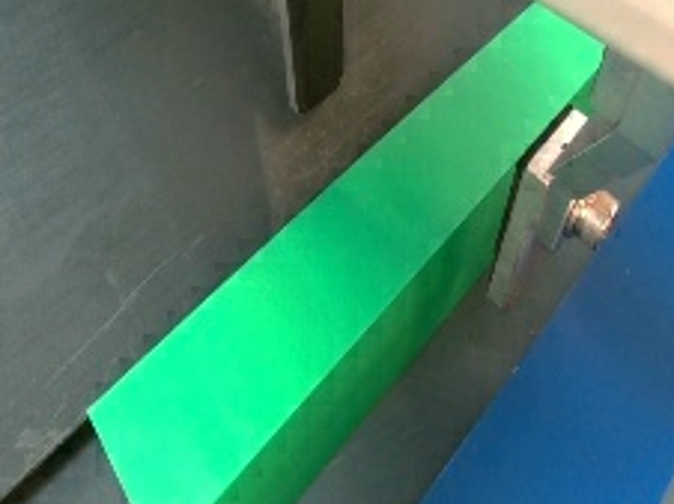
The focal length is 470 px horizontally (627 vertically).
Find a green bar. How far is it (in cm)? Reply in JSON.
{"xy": [228, 421], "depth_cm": 11.1}
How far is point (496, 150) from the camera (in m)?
0.15
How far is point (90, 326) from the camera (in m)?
0.14
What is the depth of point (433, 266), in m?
0.14
